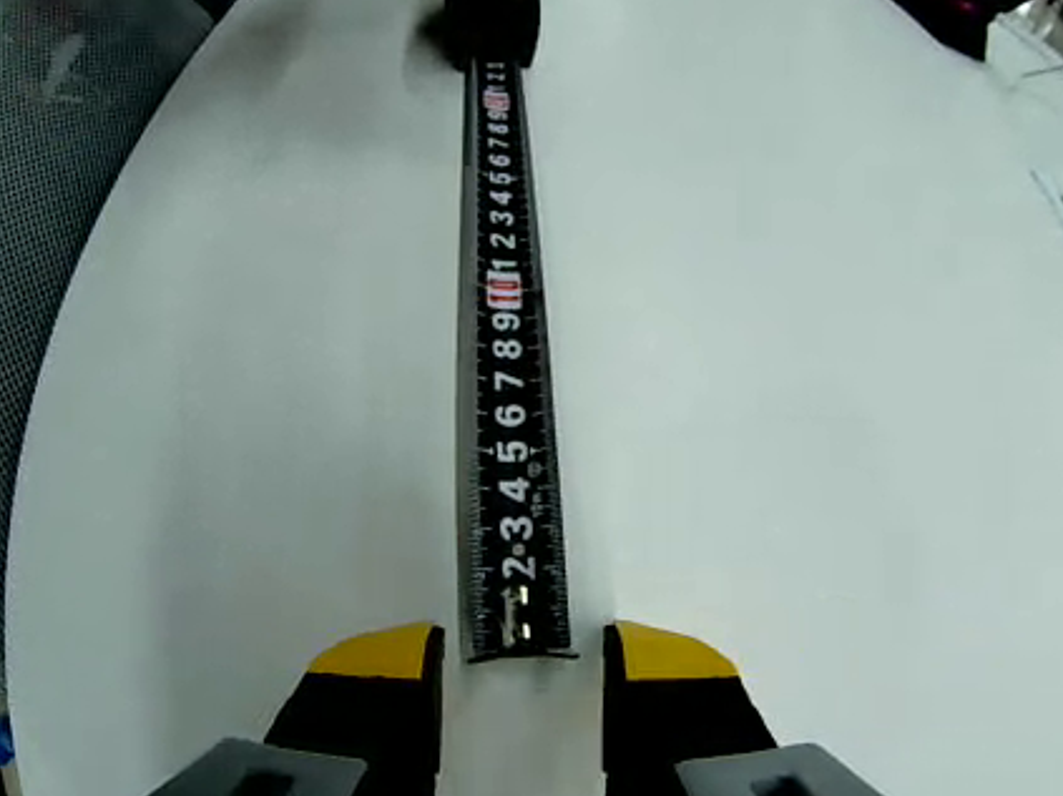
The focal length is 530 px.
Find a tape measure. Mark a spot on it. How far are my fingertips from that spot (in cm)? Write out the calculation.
Where the fingertips would meet: at (538, 607), depth ≈ 12.5 cm
Tape measure: at (513, 566), depth ≈ 12.4 cm
Forward = object depth - fingertip depth = 12.4 - 12.5 = -0.1 cm
Right of the fingertips ≈ -0.6 cm
Down from the fingertips ≈ -1.3 cm
Total distance = √(forward² + right² + down²) = √((-0.1)² + (-0.6)² + (-1.3)²) = 1.4 cm
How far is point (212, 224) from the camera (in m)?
0.187
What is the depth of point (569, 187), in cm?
19.0
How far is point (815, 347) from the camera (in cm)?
16.3
